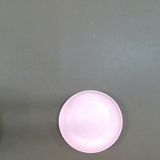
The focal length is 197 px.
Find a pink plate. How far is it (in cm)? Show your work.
Position in the image: (90, 121)
Edge pixels: (58, 121), (122, 121)
Size in the image = 122 - 58 = 64 px
Physical size ≈ 19.9 cm
Distance from the camera = focal length * physical size / size in the image = 197 * 19.9 / 64 = 61.3 cm
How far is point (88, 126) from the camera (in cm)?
62.6
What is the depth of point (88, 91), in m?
0.603
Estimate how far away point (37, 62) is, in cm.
61.2
